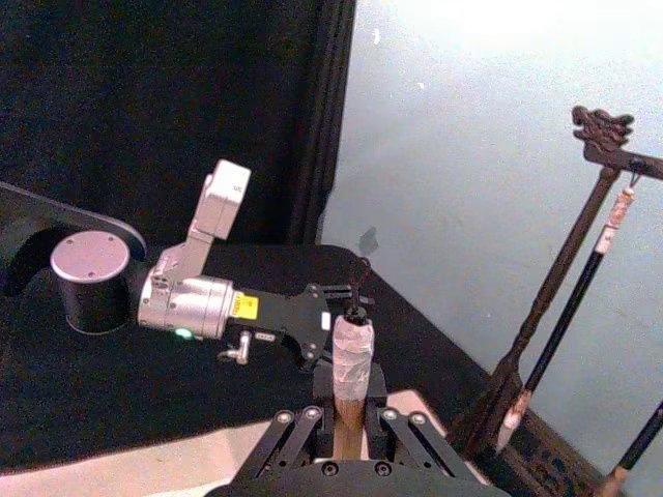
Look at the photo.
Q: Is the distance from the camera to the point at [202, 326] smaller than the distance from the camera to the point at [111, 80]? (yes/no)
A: Yes
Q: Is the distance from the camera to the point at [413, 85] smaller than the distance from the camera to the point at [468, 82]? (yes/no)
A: No
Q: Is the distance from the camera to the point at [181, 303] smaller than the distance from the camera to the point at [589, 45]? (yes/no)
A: Yes
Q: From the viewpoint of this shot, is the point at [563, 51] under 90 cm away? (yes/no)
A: Yes
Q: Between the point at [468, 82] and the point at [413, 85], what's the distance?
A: 13.2 cm
